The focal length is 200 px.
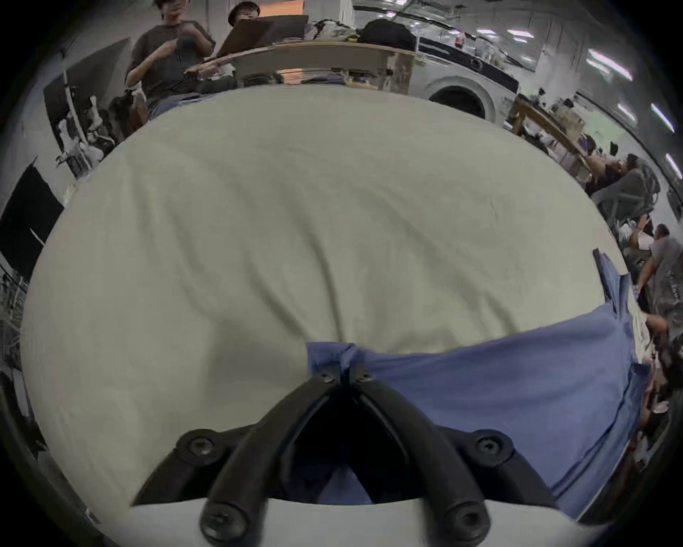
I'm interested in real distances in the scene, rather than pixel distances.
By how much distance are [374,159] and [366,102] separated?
29.9 cm

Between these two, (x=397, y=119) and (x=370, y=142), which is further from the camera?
(x=397, y=119)

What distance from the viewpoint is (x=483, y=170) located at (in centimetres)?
22.0

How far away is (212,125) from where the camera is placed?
9.83 inches

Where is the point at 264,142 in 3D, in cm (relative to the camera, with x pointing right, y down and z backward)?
(-9.3, -15.8, -20.0)

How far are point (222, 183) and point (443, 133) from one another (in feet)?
1.189

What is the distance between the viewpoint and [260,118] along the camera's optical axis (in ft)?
0.837

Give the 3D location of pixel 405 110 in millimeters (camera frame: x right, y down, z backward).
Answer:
(143, -365, -341)

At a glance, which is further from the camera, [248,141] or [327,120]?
[327,120]

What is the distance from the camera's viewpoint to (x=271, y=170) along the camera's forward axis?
0.169m

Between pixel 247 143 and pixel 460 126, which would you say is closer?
pixel 247 143

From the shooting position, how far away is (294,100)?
326 millimetres

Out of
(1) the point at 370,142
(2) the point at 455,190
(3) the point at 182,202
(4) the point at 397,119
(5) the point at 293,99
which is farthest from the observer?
(5) the point at 293,99

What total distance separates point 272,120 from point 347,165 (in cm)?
18.6

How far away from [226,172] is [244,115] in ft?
0.732

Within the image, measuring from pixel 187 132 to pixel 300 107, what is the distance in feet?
0.731

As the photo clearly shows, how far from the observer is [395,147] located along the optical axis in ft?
0.696

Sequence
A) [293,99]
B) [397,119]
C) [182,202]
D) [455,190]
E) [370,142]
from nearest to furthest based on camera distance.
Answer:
[182,202] < [455,190] < [370,142] < [397,119] < [293,99]

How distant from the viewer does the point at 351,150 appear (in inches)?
7.74

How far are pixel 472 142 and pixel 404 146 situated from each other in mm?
206

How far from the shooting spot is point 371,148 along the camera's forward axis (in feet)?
0.671

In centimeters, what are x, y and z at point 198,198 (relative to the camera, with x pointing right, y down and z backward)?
(-13.0, -6.8, -14.6)

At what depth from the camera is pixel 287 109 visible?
11.04 inches
